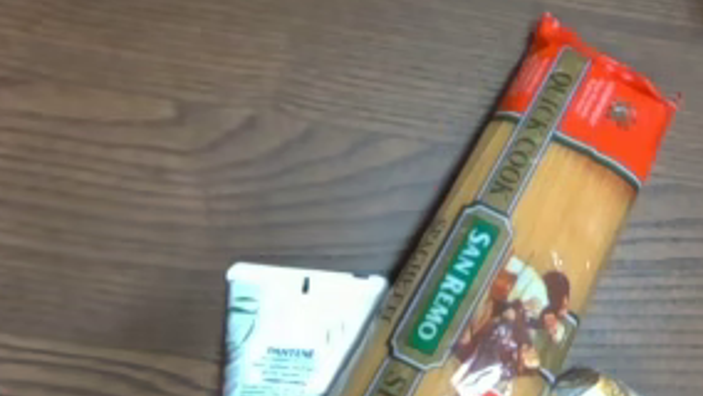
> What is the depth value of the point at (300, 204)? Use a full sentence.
The z-distance from the camera to the point at (300, 204) is 16 in.
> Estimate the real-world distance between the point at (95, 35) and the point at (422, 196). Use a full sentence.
Between the point at (95, 35) and the point at (422, 196), the distance is 7 in.
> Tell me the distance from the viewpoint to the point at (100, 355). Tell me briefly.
The scene depth at the point at (100, 355) is 15 in.
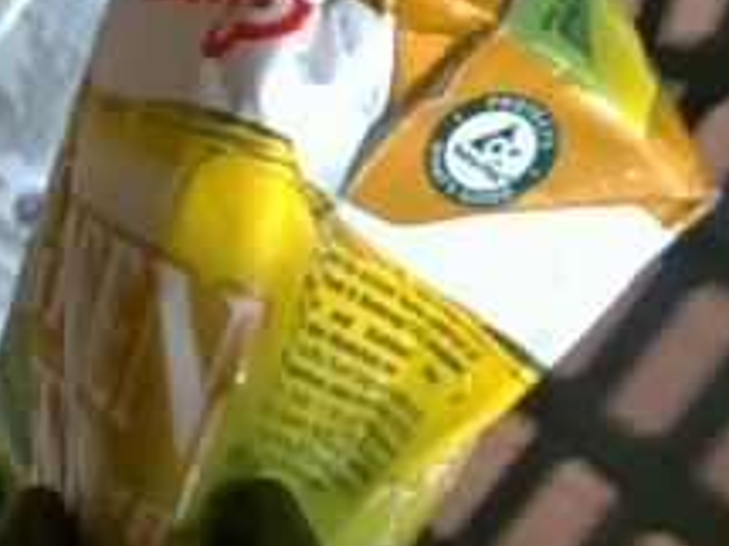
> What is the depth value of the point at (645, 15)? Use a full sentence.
The z-distance from the camera to the point at (645, 15) is 9 in.
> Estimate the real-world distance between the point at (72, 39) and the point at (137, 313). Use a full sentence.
Between the point at (72, 39) and the point at (137, 313), the distance is 6 in.
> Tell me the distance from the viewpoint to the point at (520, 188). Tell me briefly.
The scene depth at the point at (520, 188) is 4 in.
